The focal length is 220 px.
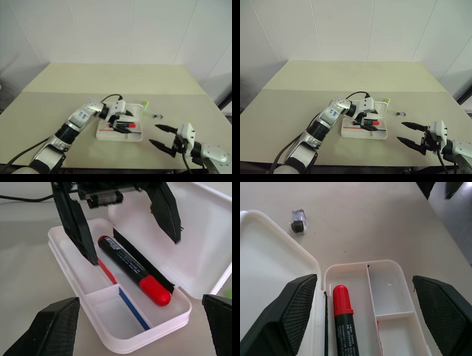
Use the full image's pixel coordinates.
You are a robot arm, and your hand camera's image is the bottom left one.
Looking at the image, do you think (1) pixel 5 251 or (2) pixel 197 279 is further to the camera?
(1) pixel 5 251

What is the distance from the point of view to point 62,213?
0.631 feet

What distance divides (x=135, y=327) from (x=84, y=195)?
13.4 cm

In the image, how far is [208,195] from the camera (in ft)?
0.675

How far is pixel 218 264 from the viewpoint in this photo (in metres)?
0.197

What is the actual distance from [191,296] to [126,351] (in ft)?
0.305

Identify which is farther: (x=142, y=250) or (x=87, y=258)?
(x=142, y=250)

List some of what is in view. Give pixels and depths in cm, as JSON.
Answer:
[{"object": "red marker", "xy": [133, 269], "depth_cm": 25.4}]

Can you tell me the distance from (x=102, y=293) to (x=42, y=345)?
0.161m

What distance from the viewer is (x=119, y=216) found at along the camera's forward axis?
32.5 centimetres

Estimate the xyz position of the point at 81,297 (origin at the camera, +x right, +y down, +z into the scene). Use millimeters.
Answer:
(-34, 28, 219)

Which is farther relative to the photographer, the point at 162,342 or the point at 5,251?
the point at 5,251

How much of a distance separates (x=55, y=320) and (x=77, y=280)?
18.1 centimetres

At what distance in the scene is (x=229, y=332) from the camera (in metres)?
0.075

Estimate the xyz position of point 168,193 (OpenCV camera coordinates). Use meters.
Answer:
(0.051, -0.073, 0.216)

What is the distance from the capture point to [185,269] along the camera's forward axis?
23.1 centimetres

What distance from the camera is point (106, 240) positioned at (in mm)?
292

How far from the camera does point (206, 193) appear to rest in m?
0.206
